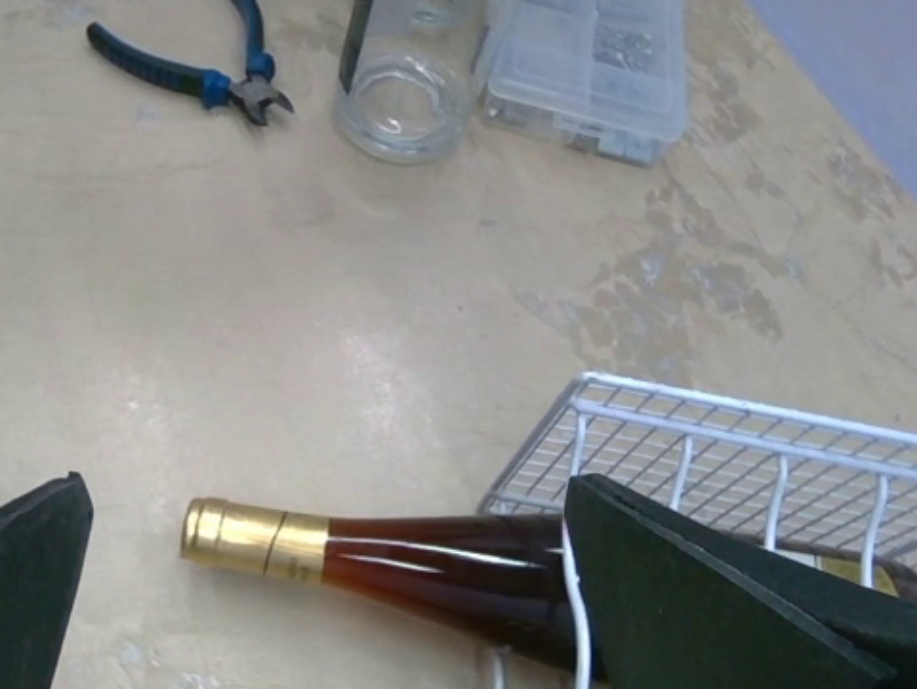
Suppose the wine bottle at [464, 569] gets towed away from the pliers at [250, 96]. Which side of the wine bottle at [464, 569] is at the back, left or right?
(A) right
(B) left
B
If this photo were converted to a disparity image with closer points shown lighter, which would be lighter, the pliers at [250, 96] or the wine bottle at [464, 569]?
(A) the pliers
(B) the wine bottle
B
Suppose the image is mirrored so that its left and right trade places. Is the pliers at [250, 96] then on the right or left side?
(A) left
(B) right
B
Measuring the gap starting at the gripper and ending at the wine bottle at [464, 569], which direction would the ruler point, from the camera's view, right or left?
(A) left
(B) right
B
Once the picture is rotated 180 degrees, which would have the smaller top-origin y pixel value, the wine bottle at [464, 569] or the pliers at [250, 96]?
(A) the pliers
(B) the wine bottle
B
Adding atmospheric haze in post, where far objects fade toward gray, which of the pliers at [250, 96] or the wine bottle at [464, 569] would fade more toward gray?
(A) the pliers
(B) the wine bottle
A
